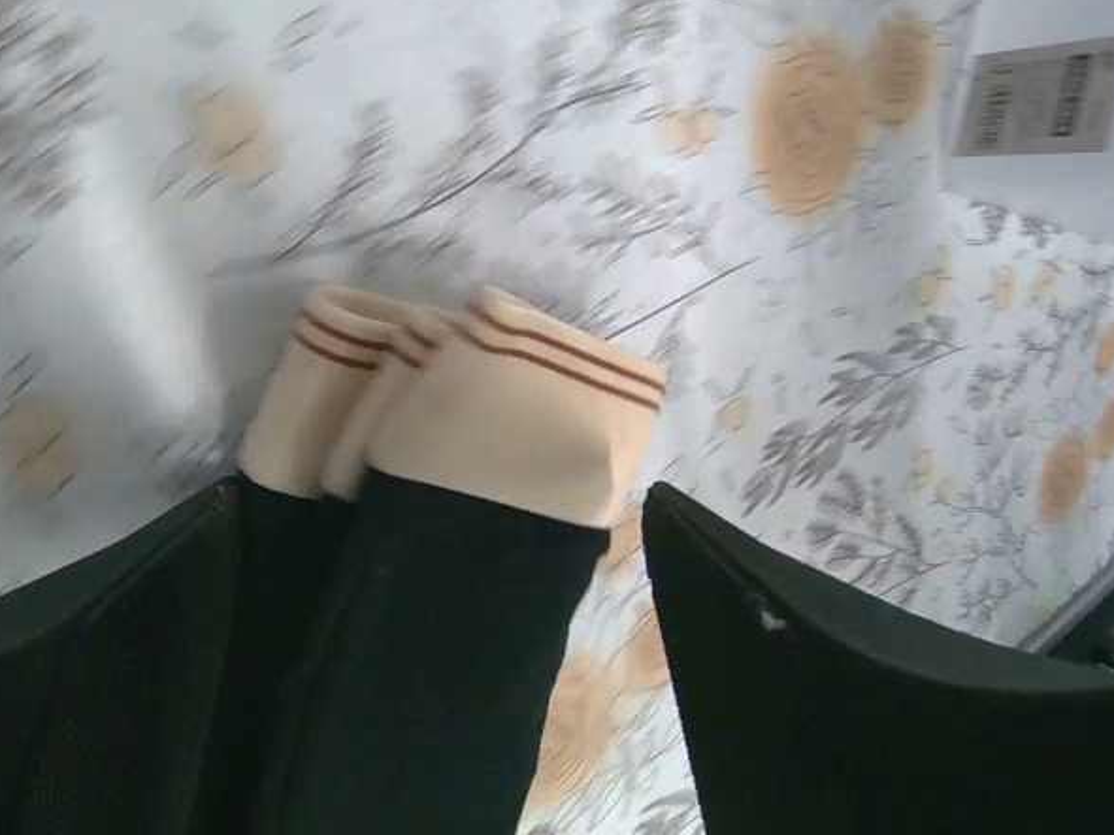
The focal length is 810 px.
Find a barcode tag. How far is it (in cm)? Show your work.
Pixel: (1045, 89)
Edge pixels: (1042, 47), (1046, 152)
Size in pixels = √((1046 - 1042)² + (152 - 47)²) = 105 px
Actual size ≈ 3.0 cm
Distance from the camera = focal length · actual size / size in pixels = 810 · 3.0 / 105 = 23.1 cm
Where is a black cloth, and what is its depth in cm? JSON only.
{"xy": [417, 698], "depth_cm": 14.5}
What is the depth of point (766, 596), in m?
0.092
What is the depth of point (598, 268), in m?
0.186
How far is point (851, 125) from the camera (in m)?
0.221
